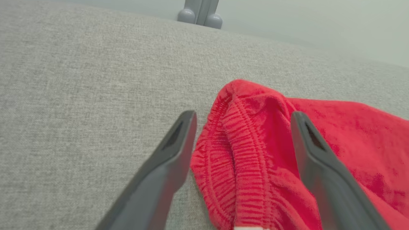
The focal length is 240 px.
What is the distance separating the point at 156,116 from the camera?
177 mm

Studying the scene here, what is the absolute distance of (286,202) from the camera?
0.107 m

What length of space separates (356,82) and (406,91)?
0.113 m

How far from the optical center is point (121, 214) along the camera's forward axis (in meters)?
0.065

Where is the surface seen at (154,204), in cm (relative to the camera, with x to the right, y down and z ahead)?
(-1.4, 2.5, 7.0)

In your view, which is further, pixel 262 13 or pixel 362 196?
pixel 262 13

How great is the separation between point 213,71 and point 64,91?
0.395ft

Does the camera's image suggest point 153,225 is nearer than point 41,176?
Yes

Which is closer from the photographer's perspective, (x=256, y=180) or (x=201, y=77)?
(x=256, y=180)

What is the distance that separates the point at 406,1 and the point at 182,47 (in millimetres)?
750

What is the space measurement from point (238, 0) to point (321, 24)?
265mm

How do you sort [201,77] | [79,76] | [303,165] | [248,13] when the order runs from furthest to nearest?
1. [248,13]
2. [201,77]
3. [79,76]
4. [303,165]

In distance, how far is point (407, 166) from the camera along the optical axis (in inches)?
4.47

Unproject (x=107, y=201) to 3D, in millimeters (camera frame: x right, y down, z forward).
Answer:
(-51, 46, 134)

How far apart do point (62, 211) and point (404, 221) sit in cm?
16.9

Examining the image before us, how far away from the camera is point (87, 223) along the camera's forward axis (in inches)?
4.97

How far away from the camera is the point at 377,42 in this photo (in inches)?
27.88

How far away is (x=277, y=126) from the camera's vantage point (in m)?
0.130

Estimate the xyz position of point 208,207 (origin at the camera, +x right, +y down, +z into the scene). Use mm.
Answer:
(3, 51, 133)

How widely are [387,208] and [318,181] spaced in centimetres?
6.6

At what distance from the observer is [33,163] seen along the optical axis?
139 millimetres

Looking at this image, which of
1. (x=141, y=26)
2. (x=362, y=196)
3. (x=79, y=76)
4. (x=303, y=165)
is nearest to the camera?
(x=362, y=196)

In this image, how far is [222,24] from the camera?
24.08 inches
